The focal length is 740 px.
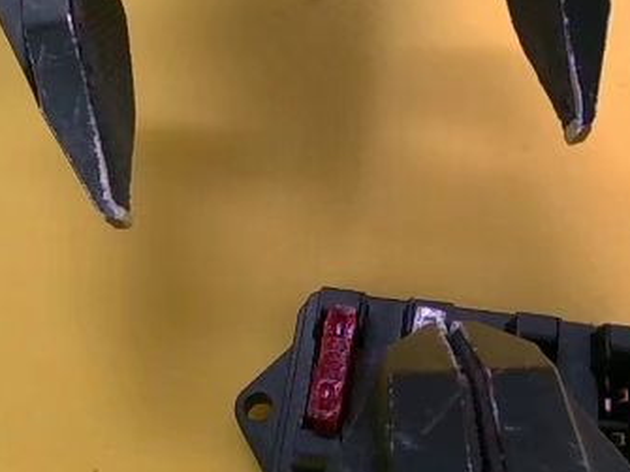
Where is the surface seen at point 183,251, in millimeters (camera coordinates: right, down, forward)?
(-27, 3, 158)

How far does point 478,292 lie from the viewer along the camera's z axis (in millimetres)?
151

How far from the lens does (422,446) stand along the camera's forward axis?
6.5cm

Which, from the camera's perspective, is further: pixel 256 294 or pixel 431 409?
pixel 256 294

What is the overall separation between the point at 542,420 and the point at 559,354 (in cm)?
6.8

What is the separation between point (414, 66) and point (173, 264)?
0.249 feet

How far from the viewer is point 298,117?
17.4cm

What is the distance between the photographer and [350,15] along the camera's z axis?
0.19 meters

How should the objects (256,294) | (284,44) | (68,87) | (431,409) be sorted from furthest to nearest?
1. (284,44)
2. (256,294)
3. (68,87)
4. (431,409)

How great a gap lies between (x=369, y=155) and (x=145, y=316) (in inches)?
2.39

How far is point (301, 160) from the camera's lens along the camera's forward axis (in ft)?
0.55

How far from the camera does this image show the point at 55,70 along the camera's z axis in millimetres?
123

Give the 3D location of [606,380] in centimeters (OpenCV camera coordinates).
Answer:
(5.3, 2.6, 12.7)

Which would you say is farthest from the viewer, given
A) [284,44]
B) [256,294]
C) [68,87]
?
[284,44]

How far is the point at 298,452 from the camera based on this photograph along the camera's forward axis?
0.13m

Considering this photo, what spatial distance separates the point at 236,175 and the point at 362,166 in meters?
0.03

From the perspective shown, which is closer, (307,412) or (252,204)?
(307,412)

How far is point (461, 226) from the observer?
159 millimetres

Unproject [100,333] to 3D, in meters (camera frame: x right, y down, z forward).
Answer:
(-0.042, 0.019, 0.149)

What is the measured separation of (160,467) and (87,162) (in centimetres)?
5.6

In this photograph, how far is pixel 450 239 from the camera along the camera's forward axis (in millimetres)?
158

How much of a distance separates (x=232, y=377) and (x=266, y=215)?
0.04 m
